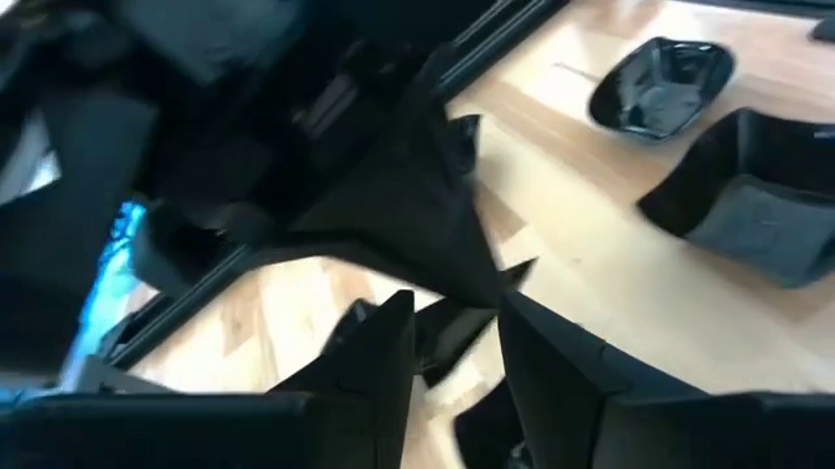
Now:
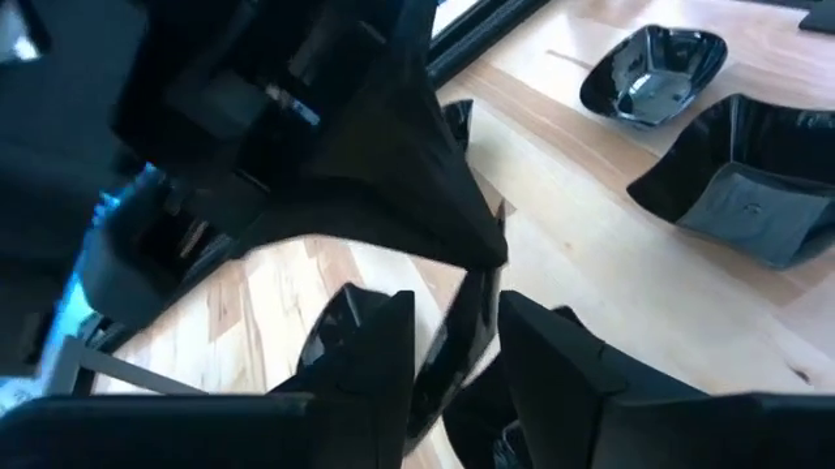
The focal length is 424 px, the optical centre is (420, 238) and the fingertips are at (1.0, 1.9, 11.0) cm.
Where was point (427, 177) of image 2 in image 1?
[427, 217]
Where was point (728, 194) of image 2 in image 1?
[738, 208]
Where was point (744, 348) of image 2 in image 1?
[760, 367]
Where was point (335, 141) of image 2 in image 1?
[341, 191]
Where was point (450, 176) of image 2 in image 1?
[450, 214]
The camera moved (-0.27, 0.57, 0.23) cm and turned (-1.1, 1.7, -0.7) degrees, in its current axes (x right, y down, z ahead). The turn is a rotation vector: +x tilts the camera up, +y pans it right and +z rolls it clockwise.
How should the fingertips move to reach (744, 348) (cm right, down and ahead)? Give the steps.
Same point in image 1: (760, 367)
Lens distortion: small, but the parallax is too slight for a reliable depth
Depth by eye ≈ 19.2 cm
Right of the camera ≈ 14.9 cm
Down from the camera ≈ 5.1 cm
Offset = (right, down, depth) - fingertips = (14.9, 5.1, 19.2) - (1.0, 1.9, 11.0) = (13.9, 3.2, 8.2) cm
Would closing now pinch that exact spot? no
